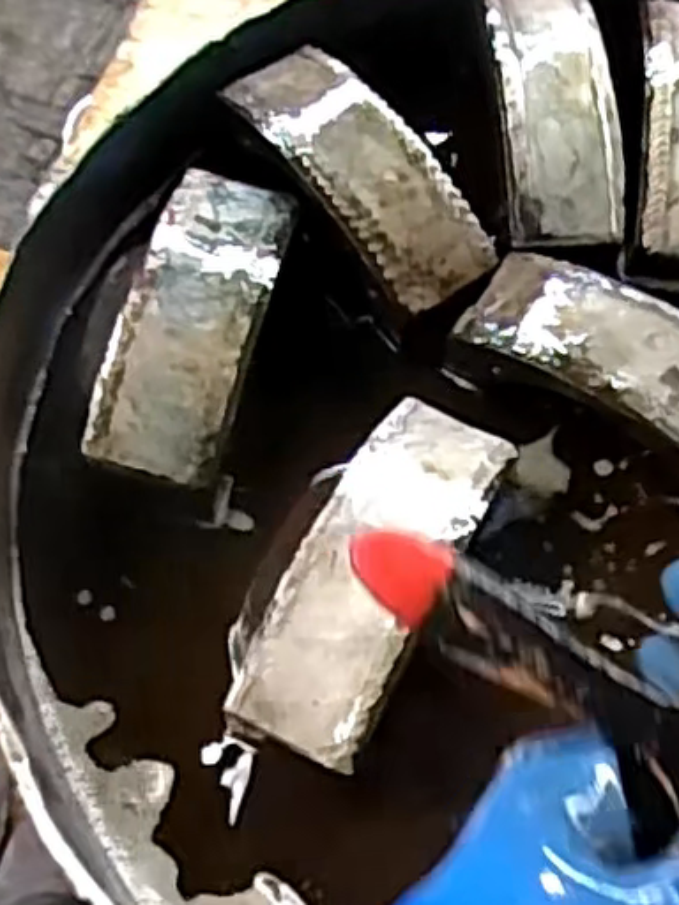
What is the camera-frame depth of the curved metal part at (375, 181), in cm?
55.0
